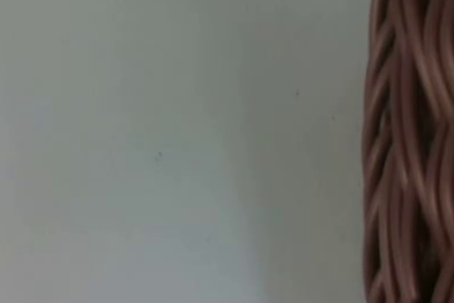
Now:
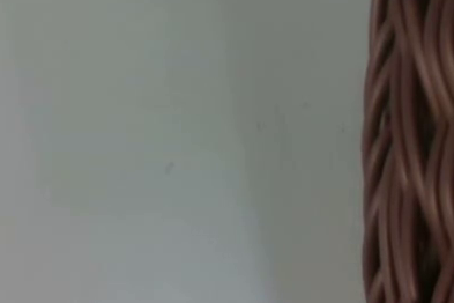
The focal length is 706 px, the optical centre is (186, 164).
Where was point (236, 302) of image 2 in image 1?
[226, 291]
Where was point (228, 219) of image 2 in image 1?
[218, 208]
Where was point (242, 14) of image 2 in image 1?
[231, 2]
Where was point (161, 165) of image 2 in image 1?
[150, 155]
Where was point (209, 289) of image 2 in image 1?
[199, 279]
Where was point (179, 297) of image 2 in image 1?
[169, 287]
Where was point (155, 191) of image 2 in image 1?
[144, 180]
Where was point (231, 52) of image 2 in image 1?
[221, 40]
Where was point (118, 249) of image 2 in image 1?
[107, 239]
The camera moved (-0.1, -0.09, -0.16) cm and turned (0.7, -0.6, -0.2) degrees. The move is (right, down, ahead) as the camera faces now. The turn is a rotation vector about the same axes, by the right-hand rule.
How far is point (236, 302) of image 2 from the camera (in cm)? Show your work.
Match in image 1: (226, 291)
Lens distortion: small
Corrected for the turn = (226, 291) rotated by (-0.7, 0.6, 0.2) degrees = (233, 300)
Parallax in x = 233 − 236 = -3 px, too small to triangulate
Depth ≈ 26.4 cm
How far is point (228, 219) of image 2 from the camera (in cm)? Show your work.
Match in image 1: (218, 208)
Lens distortion: small
Corrected for the turn = (218, 208) rotated by (-0.7, 0.6, 0.2) degrees = (225, 217)
Parallax in x = 225 − 228 = -3 px, too small to triangulate
Depth ≈ 26.4 cm
